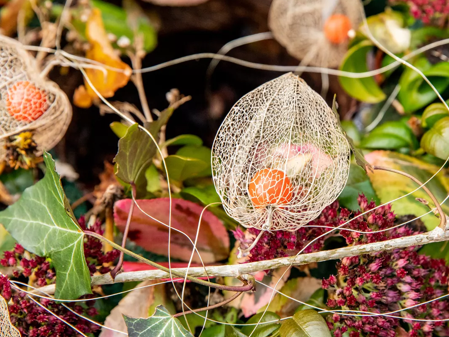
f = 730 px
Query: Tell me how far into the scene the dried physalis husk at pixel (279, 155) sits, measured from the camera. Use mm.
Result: 238 millimetres, roughly.
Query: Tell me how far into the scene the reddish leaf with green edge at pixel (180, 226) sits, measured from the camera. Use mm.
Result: 273 millimetres, roughly.
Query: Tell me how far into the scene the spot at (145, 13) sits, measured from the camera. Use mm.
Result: 357 millimetres, roughly.
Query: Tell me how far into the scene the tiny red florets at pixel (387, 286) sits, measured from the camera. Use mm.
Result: 251 millimetres, roughly.
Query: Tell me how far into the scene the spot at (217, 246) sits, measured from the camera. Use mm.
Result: 278 millimetres, roughly.
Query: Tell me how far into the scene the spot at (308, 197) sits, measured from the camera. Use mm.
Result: 241 millimetres, roughly.
